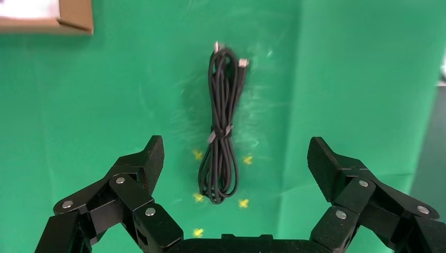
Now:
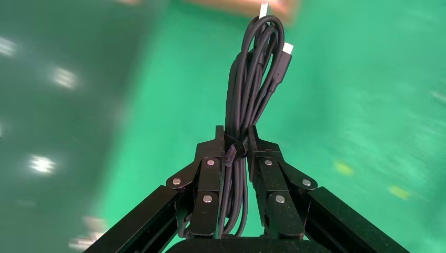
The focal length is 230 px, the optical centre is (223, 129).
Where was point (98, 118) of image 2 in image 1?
out of view
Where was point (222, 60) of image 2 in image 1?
[37, 89]
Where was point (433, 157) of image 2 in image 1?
[251, 123]
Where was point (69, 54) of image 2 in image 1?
out of view
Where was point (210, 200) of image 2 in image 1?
on the gripper
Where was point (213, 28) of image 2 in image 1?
[12, 58]
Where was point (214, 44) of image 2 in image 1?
[21, 75]
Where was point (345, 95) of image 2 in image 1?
[161, 90]
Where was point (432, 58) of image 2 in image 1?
[214, 34]
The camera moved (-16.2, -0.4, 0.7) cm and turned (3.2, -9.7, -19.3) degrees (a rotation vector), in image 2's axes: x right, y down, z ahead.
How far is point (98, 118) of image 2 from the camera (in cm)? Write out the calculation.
In image 1: out of view, so can't triangulate
Depth ~ 42.3 cm
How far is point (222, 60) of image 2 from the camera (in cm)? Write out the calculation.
In image 1: (37, 89)
Lens distortion: small
Without the rotation = (37, 89) rotated by (-3.2, 9.7, 19.3) degrees = (113, 59)
Shift in x = 113 - 222 = -109 px
Pixels from centre = 113 - 223 = -110 px
Depth = (focal length * move right - pixels from centre * move ahead) / shift = (230 * (-16.2) - (-110) * 0.7) / (-109) = (-3726 - (-77)) / (-109) = -3649 / (-109) = 33.5 cm
